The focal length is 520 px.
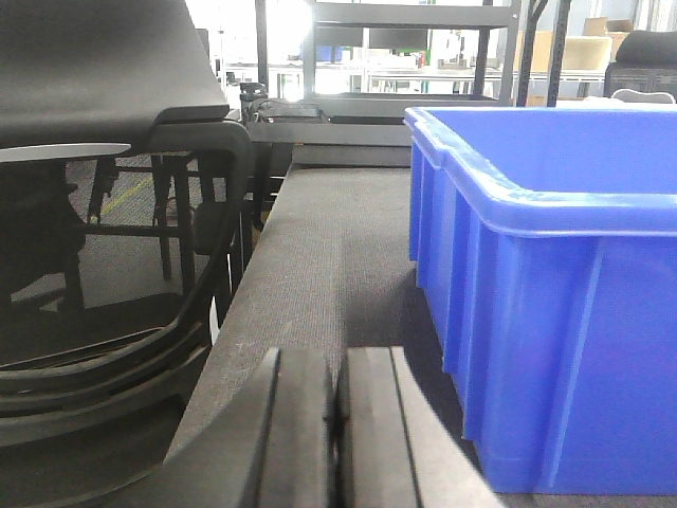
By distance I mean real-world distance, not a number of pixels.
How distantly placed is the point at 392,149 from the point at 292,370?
94.8 cm

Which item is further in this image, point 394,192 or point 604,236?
point 394,192

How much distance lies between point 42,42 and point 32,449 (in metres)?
0.47

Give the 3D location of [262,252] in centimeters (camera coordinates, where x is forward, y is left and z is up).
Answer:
(61.1, 7.3, -2.6)

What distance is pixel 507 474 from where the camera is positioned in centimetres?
27.7

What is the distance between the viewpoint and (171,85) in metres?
0.62

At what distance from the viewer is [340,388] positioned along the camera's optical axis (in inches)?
3.68

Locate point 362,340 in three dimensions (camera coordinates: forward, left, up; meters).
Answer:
(0.423, -0.030, -0.089)

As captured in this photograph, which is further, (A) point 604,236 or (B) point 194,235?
(B) point 194,235

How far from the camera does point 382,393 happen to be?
0.09m

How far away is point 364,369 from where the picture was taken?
3.73 inches

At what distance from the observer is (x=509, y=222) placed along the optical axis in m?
0.22

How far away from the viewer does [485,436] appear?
0.920 ft

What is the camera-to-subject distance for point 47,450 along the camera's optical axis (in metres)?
0.63

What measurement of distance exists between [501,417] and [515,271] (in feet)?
0.27

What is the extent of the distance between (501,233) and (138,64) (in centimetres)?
51.1

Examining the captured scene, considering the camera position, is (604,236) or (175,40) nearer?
(604,236)

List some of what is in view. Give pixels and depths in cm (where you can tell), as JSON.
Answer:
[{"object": "blue bin", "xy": [549, 296], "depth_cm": 23.4}, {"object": "black mesh office chair", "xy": [107, 211]}]
